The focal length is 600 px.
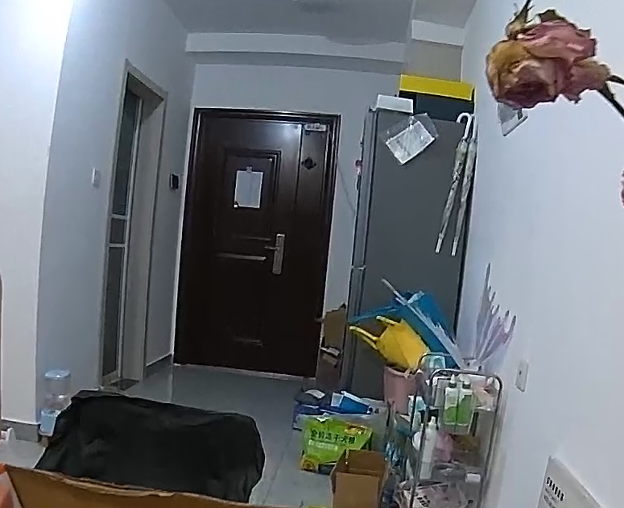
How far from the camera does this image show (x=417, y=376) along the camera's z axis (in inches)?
87.56

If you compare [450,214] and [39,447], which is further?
[450,214]

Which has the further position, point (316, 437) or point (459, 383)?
point (316, 437)

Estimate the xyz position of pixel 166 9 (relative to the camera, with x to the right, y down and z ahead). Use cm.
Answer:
(-100.1, -182.0, 402.4)

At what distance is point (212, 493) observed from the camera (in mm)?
1163

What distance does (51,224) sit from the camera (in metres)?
2.728

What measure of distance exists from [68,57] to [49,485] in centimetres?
276.6

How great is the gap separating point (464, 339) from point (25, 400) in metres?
2.130

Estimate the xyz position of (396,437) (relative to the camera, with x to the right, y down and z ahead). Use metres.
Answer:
(0.358, 0.752, 2.400)

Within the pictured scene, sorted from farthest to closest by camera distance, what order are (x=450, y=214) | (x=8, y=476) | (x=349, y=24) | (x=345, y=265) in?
(x=345, y=265)
(x=349, y=24)
(x=450, y=214)
(x=8, y=476)

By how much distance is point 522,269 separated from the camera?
192.1 cm

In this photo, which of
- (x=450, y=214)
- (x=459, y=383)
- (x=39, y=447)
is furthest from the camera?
(x=450, y=214)

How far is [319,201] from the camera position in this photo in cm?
482.5

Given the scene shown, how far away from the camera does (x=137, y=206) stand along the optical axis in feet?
13.256

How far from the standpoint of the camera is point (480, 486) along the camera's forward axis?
75.95 inches

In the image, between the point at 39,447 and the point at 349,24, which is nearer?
the point at 39,447

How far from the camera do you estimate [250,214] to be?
15.925 feet

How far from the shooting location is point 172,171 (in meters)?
4.590

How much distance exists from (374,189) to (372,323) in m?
0.678

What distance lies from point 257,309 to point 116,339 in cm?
134.2

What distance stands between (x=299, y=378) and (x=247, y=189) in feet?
5.247

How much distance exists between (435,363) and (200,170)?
3.159 m

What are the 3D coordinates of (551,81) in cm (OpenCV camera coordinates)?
(13.3, -10.3, 31.1)
